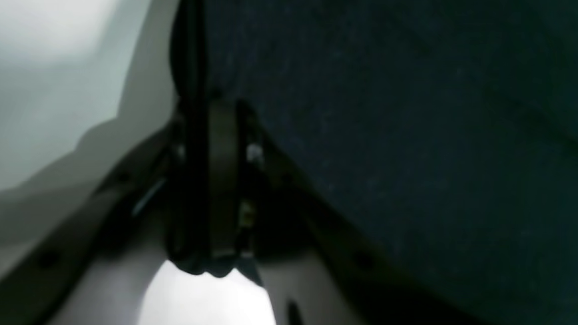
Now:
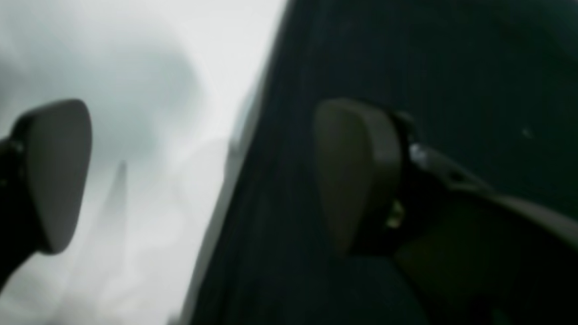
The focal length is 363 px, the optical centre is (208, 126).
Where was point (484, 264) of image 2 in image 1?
on the gripper
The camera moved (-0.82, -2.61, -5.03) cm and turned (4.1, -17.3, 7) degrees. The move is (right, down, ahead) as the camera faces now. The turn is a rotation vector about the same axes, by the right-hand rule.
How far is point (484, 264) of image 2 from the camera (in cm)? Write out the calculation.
In image 1: it moves with the camera, so can't triangulate
Depth ≈ 5.9 cm
